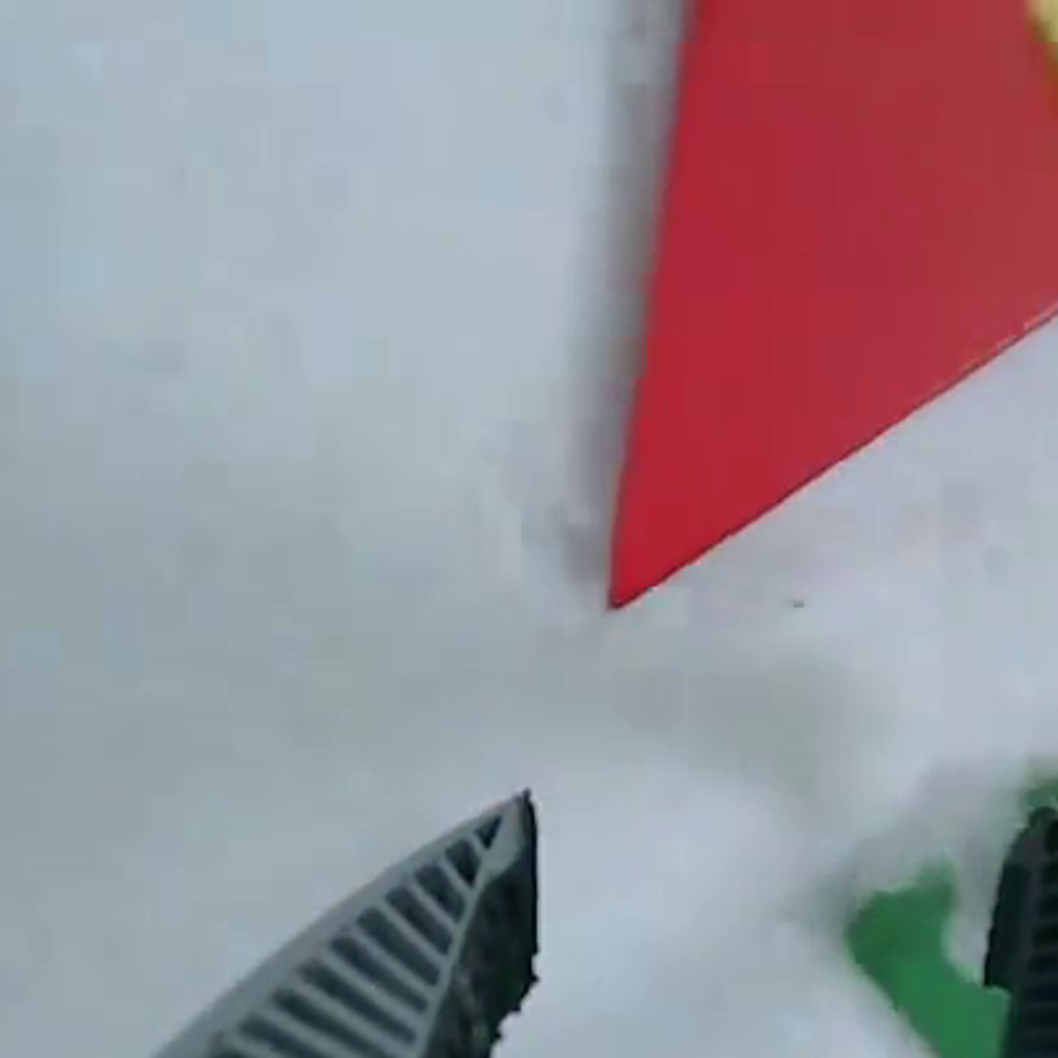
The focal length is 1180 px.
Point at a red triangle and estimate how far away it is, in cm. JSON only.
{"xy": [868, 237], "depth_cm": 11.6}
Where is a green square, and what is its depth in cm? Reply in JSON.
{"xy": [920, 957], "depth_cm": 13.7}
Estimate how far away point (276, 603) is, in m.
0.139
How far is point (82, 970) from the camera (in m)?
0.153
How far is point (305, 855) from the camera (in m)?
0.148
